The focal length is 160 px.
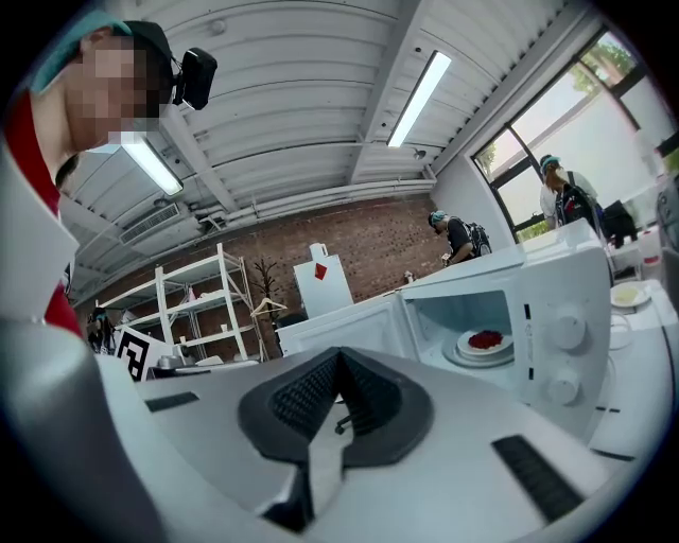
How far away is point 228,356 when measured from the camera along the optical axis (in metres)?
1.691

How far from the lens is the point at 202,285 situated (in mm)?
1817

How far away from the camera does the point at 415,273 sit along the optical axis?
2390 mm

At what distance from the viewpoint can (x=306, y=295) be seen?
5.080 feet

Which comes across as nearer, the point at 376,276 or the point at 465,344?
the point at 465,344

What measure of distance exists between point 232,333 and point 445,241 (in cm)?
346.1

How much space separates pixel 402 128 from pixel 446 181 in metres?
1.760

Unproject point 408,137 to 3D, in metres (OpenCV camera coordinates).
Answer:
(0.981, -1.825, 1.780)

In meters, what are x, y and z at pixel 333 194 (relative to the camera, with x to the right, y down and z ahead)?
(-0.080, -1.035, 2.173)

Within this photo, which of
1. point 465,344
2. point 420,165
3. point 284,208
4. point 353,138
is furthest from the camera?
point 420,165

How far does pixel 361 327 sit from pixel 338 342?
0.068 metres

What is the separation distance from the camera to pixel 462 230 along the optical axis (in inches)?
44.20

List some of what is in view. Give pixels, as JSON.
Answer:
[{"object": "dials", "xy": [567, 331]}]

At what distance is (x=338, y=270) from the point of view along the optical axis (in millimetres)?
1643

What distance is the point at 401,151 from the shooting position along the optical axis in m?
2.039

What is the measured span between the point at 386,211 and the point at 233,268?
2.501 meters

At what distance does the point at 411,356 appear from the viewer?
38.1 centimetres

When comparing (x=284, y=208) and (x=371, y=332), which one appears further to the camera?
(x=284, y=208)
